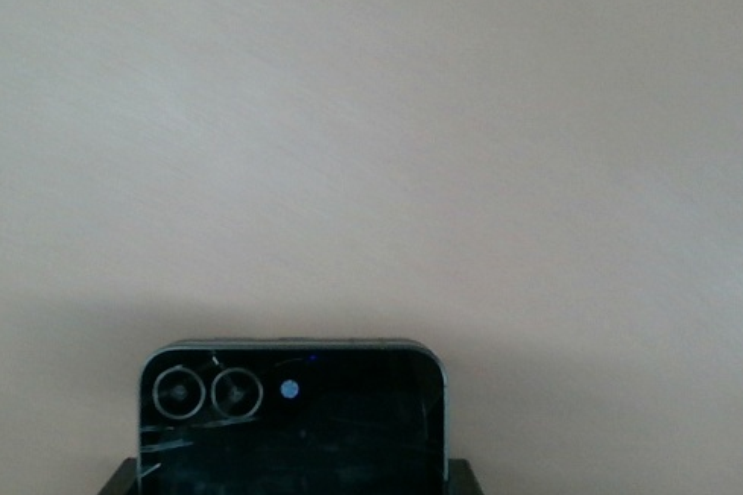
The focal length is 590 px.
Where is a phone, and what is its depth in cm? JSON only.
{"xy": [292, 456], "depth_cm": 13.2}
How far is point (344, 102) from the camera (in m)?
0.209
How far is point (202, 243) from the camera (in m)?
0.208
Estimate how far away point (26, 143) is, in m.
0.202
